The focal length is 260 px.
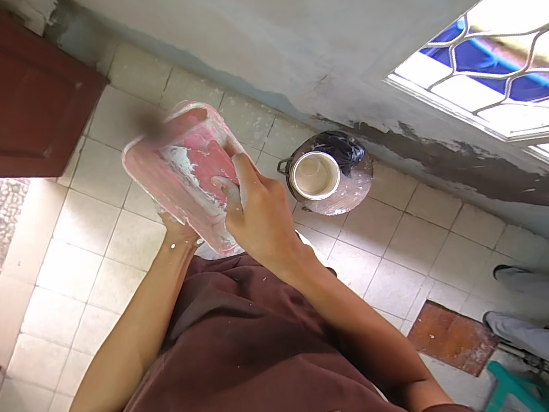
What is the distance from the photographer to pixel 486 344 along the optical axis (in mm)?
1649

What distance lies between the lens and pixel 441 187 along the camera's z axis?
143.6 cm

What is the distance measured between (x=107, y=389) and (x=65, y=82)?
54.46 inches

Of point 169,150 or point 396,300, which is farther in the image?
point 396,300

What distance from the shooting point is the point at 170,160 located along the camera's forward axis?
32.0 centimetres

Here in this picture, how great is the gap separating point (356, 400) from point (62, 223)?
1.75 metres

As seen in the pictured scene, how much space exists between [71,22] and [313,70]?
1.23 metres

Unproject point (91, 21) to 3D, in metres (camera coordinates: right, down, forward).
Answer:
(-0.870, -0.880, 1.226)

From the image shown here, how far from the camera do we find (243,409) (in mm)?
212

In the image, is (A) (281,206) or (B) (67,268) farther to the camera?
(B) (67,268)

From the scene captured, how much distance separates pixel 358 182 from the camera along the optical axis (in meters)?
1.03

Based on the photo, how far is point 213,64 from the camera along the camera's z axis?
112.5cm

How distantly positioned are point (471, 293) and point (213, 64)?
191.9 cm

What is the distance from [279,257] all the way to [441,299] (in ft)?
5.80

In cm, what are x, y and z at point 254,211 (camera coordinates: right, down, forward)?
(-2.1, 0.6, 27.2)

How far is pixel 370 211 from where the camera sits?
61.03 inches

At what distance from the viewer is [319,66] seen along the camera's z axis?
75.5 centimetres

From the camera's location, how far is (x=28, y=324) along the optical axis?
58.75 inches

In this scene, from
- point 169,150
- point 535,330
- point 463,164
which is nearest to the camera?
point 169,150

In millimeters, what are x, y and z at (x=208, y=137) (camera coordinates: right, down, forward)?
(-88, -92, 343)

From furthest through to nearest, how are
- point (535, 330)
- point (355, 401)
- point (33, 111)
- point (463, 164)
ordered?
point (535, 330)
point (33, 111)
point (463, 164)
point (355, 401)

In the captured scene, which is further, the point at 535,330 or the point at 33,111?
the point at 535,330

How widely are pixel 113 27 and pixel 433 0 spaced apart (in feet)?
4.62
